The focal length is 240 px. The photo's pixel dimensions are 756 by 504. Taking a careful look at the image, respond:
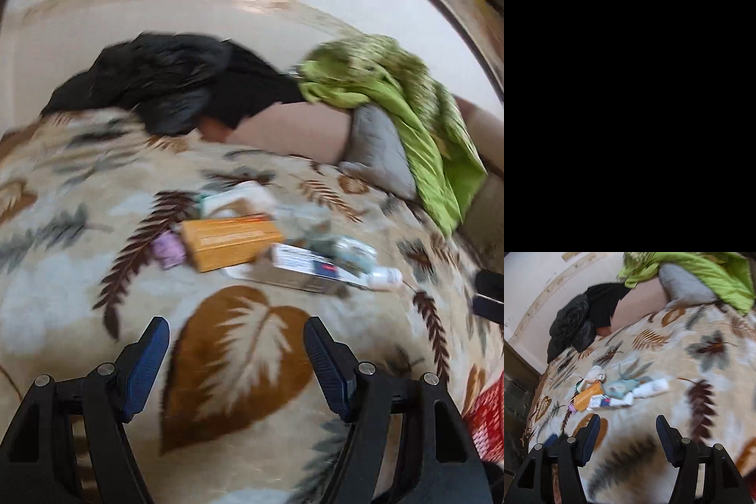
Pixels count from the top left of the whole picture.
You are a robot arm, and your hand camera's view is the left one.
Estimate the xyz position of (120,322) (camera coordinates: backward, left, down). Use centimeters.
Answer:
(-15.6, 10.0, 5.4)

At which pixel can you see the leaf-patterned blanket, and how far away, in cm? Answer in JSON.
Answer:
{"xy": [44, 248], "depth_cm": 16.7}

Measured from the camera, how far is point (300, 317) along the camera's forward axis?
21.4 centimetres

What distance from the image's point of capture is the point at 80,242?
0.642 feet

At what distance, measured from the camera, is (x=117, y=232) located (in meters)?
0.225

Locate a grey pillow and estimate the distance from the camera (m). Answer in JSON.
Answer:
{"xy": [377, 150], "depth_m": 0.582}

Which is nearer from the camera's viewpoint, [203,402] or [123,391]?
[123,391]

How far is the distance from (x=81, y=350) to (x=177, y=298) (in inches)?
3.63

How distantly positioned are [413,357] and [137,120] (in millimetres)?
674

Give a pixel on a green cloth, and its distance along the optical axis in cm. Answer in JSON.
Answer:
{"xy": [411, 101], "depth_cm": 59.1}

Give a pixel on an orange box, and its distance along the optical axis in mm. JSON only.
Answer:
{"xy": [232, 242], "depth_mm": 230}

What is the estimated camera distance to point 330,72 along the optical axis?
1.927ft

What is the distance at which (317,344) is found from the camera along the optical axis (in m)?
0.099

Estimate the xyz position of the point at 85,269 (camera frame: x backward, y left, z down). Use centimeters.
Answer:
(-17.9, 15.2, 1.5)

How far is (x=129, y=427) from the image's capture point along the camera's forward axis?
10.3 centimetres

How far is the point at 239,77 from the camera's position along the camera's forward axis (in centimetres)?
53.6

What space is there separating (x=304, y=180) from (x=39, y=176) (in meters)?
0.505

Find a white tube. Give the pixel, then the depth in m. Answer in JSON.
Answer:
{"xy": [386, 278], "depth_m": 0.267}

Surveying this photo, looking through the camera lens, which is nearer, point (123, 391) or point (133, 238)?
point (123, 391)

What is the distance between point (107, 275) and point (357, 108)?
836 mm

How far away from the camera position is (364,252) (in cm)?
22.6

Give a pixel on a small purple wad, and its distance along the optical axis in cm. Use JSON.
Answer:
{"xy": [168, 250], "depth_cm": 20.8}
